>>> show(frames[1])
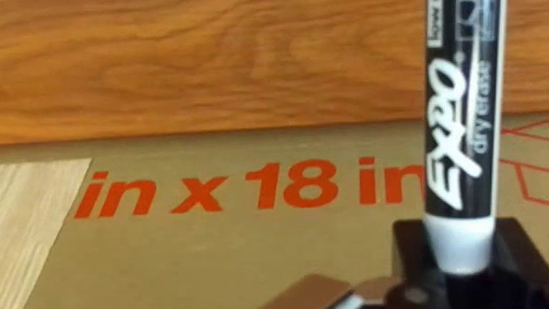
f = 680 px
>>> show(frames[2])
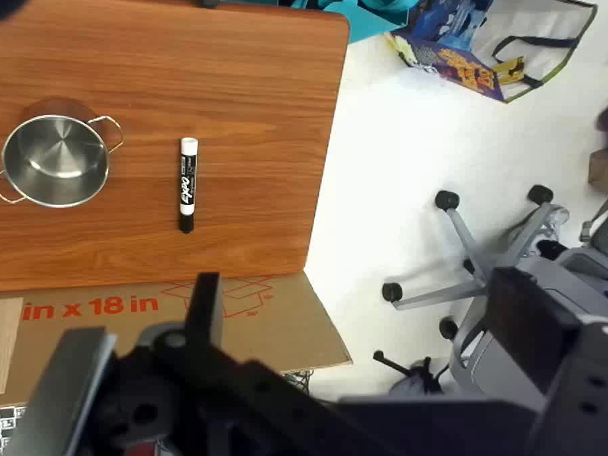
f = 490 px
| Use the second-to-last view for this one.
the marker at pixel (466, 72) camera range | 13.6 centimeters |
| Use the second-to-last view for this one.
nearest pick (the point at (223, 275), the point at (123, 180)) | the point at (223, 275) |
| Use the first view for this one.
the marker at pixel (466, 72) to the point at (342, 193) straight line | 14.7 centimeters |
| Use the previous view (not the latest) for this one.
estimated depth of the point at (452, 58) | 13.6 centimeters |
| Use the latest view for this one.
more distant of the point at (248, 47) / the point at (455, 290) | the point at (455, 290) |
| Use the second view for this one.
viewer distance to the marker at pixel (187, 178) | 56.9 centimeters |
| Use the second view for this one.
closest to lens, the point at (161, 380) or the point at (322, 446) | the point at (322, 446) |
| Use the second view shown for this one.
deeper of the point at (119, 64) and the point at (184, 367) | the point at (119, 64) |
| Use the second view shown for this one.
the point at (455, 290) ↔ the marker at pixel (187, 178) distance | 119.0 centimeters |
